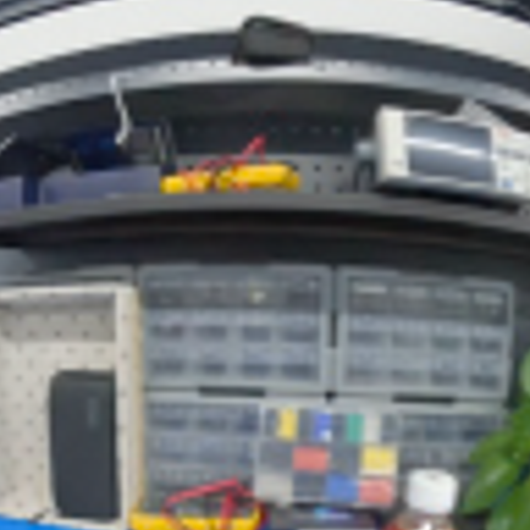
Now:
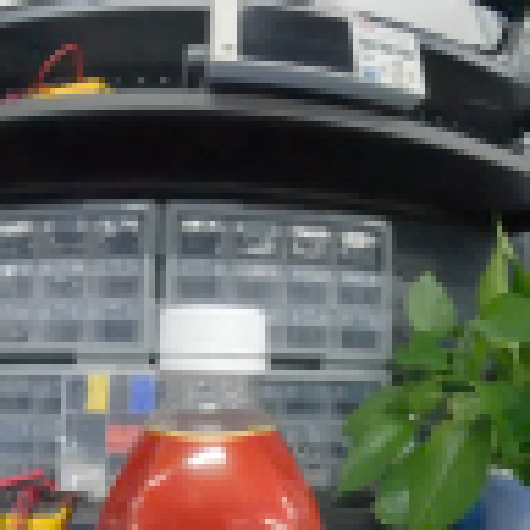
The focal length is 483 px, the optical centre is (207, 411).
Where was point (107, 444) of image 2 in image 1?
[294, 463]
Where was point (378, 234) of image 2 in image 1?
[503, 295]
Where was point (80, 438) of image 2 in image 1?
[272, 458]
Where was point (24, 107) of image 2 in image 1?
[228, 199]
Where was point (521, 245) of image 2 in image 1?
out of view
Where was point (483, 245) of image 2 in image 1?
out of view
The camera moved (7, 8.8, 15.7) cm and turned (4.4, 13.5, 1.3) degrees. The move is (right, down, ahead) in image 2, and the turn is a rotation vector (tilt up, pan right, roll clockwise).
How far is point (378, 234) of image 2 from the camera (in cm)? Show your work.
In image 1: (503, 295)
Lens distortion: too large to triangulate
Depth by eye: about 54.3 cm
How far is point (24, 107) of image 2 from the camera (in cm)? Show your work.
In image 1: (228, 199)
Lens distortion: too large to triangulate
Depth by eye: about 37.0 cm
